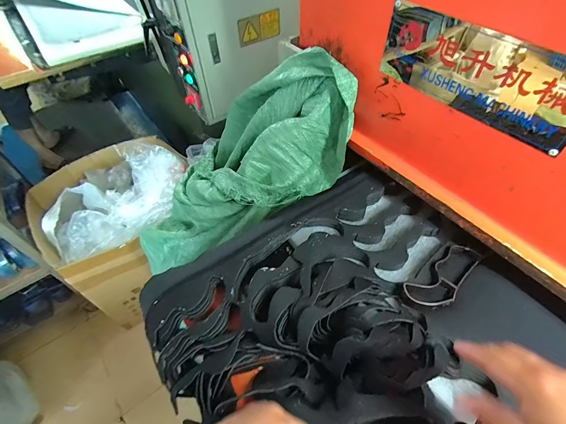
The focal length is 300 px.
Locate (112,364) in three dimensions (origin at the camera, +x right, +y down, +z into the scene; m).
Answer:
(-0.760, 0.684, 1.386)

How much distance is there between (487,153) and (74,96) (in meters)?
2.694

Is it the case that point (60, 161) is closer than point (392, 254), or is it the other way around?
point (392, 254)

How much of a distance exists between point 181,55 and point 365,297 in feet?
2.841

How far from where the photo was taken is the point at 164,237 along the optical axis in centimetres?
79.4

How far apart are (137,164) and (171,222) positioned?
1.674ft

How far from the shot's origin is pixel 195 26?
2.715ft

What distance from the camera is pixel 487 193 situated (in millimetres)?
439

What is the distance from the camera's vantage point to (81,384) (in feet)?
4.336

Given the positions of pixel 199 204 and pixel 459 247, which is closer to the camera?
pixel 459 247

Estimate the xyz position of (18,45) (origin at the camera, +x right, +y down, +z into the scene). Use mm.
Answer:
(-1068, -676, 1247)

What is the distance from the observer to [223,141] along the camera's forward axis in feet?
2.804

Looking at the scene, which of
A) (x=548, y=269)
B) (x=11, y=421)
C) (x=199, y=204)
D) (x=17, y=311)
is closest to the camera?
(x=548, y=269)

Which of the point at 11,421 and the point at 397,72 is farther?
the point at 11,421

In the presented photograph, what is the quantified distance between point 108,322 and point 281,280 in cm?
137.0

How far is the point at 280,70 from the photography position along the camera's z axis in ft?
1.869

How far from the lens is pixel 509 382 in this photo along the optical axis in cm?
23.3

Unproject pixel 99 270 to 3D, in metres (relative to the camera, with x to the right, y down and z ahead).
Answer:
(-0.649, 0.207, 1.095)

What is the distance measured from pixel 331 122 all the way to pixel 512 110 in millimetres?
286

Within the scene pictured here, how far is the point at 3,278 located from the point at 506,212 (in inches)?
59.49

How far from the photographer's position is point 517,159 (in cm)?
38.3

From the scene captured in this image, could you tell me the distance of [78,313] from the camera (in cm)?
141.8

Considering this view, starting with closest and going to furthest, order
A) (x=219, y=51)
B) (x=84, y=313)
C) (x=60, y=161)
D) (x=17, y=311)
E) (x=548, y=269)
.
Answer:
1. (x=548, y=269)
2. (x=219, y=51)
3. (x=17, y=311)
4. (x=84, y=313)
5. (x=60, y=161)
